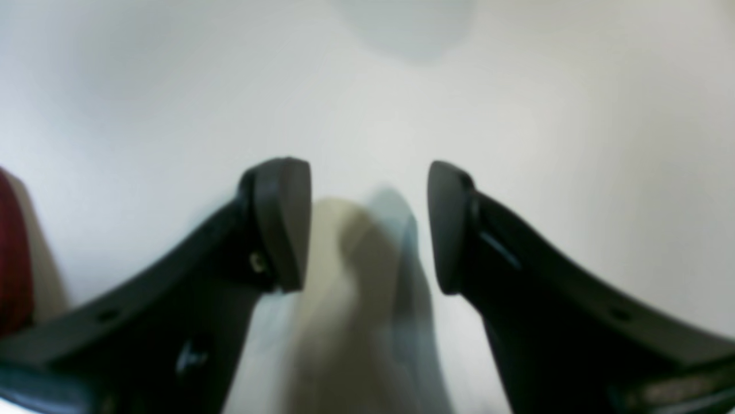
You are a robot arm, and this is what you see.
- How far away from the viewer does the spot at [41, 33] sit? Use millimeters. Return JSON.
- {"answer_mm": 129}
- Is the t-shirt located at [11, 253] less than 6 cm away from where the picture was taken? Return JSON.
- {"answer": false}
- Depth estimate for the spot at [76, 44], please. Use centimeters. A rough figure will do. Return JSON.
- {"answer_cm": 13}
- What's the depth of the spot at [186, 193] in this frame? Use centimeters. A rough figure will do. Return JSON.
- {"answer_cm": 12}
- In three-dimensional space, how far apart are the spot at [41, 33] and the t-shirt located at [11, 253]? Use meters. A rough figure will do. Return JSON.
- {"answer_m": 0.09}
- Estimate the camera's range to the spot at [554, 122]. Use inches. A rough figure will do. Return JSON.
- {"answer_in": 7}
